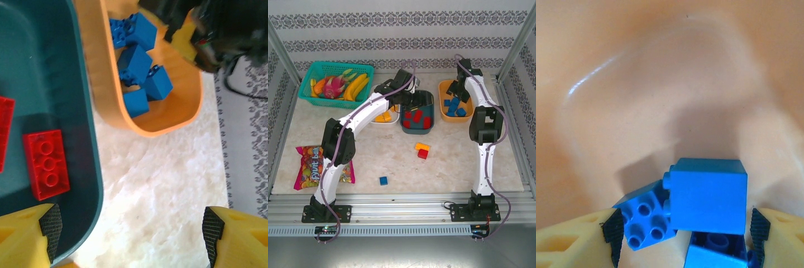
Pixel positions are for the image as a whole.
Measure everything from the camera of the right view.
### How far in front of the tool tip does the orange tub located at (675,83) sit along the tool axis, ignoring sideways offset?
Estimated 6.7 centimetres.

